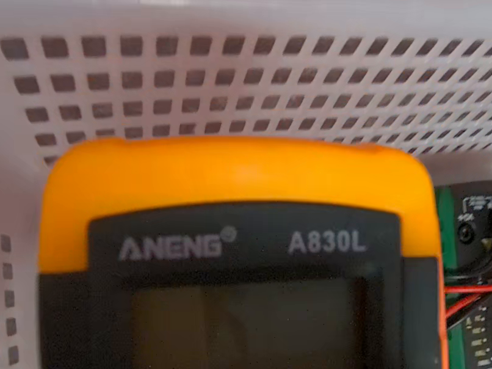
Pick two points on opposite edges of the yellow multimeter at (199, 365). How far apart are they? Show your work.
Real span ≈ 6.8 cm
Opposite edges: (43, 365), (439, 365)
Apparent span = 439 - 43 = 396 px
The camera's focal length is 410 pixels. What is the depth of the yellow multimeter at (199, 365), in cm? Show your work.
Distance = focal length × real span / apparent span = 410 × 6.8 / 396 = 7.0 cm
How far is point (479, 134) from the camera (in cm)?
21.8
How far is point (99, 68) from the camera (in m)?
0.122
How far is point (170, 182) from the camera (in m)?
0.067
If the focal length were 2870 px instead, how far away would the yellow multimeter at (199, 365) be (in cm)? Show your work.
Distance = focal length × real span / apparent span = 2870 × 6.8 / 396 = 49.3 cm
